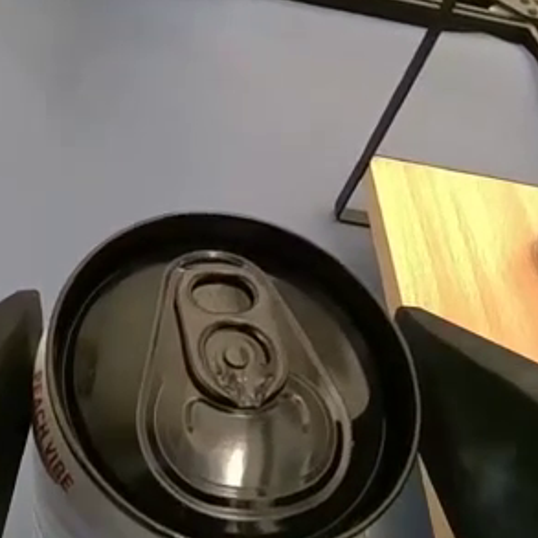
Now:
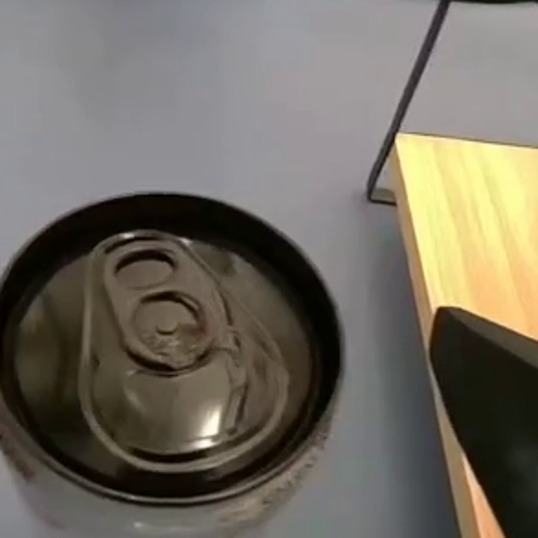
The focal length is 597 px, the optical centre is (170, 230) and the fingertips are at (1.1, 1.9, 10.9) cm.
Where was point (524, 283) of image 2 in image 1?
[493, 313]
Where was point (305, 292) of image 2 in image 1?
[375, 342]
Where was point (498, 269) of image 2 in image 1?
[470, 298]
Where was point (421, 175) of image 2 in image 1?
[395, 199]
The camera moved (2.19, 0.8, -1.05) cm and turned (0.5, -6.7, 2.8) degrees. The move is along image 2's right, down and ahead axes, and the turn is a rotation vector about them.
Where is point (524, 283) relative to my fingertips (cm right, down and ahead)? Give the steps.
Match in image 1: (493, 313)
Lens distortion: small
Corrected for the turn = (493, 313) rotated by (-0.5, 6.7, -2.8) degrees = (594, 306)
Parallax in x = 594 − 524 = 70 px
Pixels from centre = 594 − 170 = 424 px
Depth = (focal length × move right − pixels from centre × move ahead) / parallax = (597 × 2.19 − 424 × (-1.05)) / 70 = (1307.43 − (-445.2)) / 70 = 1752.63 / 70 = 25.0 cm
Right of the camera = (x − centre x) × depth / focal length = (524 − 170) × 25.0 / 597 = 14.8 cm
Down from the camera = (y − centre y) × depth / focal length = (283 − 230) × 25.0 / 597 = 2.2 cm
Offset = (right, down, depth) − fingertips = (14.8, 2.2, 25.0) − (1.1, 1.9, 10.9) = (13.7, 0.3, 14.1) cm
Between the fingers? no
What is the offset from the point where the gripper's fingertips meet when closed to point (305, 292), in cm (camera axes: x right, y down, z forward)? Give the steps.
Match in image 1: (375, 342)
Lens distortion: small
Corrected for the turn = (375, 342) rotated by (-0.5, 6.7, -2.8) degrees = (463, 341)
Parallax in x = 463 − 305 = 158 px
Pixels from centre = 463 − 170 = 293 px
Depth = (focal length × move right − pixels from centre × move ahead) / parallax = (597 × 2.19 − 293 × (-1.05)) / 158 = (1307.43 − (-307.65)) / 158 = 1615.08 / 158 = 10.2 cm
Right of the camera = (x − centre x) × depth / focal length = (305 − 170) × 10.2 / 597 = 2.3 cm
Down from the camera = (y − centre y) × depth / focal length = (292 − 230) × 10.2 / 597 = 1.1 cm
Offset = (right, down, depth) − fingertips = (2.3, 1.1, 10.2) − (1.1, 1.9, 10.9) = (1.2, -0.8, -0.7) cm
Between the fingers? yes
